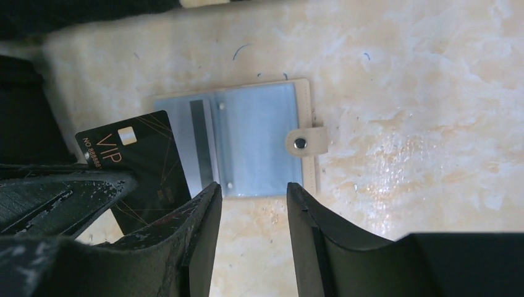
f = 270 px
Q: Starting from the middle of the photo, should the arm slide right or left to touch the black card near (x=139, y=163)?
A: Left
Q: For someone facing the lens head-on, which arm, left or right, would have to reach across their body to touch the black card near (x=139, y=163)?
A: Left
